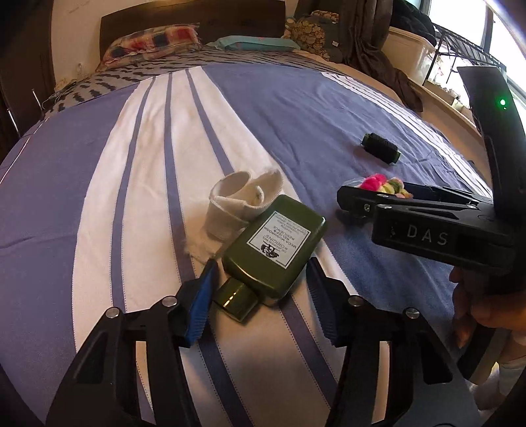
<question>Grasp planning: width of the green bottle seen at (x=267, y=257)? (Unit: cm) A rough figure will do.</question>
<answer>4 cm</answer>
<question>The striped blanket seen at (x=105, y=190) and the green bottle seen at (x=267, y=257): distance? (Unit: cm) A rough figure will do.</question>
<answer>17 cm</answer>
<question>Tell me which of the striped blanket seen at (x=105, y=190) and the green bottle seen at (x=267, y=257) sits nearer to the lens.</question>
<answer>the green bottle</answer>
